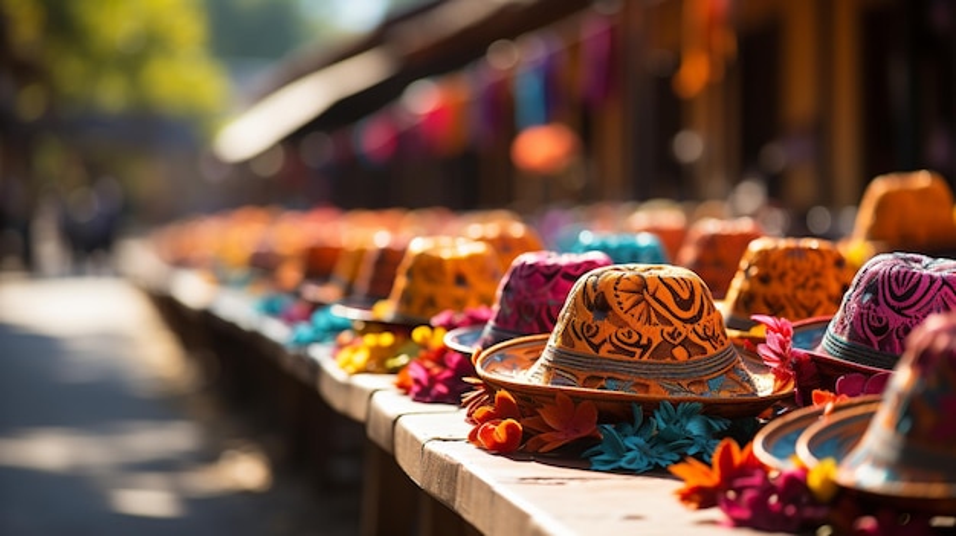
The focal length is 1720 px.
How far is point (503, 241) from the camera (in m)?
5.31
